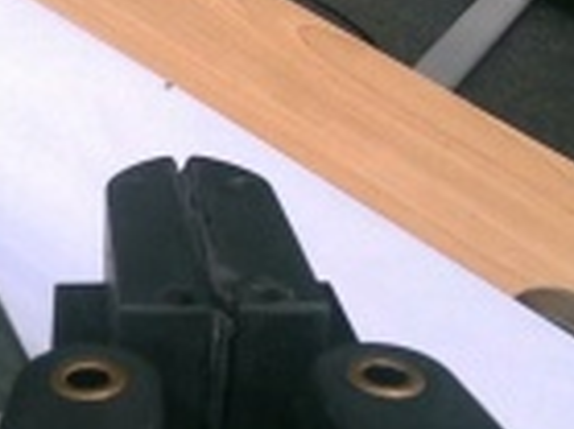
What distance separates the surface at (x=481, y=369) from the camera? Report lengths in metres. Around 0.267 m.
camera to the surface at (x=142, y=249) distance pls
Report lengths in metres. It's 0.089 m away.
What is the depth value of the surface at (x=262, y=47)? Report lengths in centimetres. The depth is 35.6 cm.
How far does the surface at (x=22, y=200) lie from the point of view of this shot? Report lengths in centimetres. The depth is 25.1 cm.
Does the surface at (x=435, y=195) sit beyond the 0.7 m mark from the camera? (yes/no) no
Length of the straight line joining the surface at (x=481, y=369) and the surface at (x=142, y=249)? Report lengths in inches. They're about 7.6 in apart.
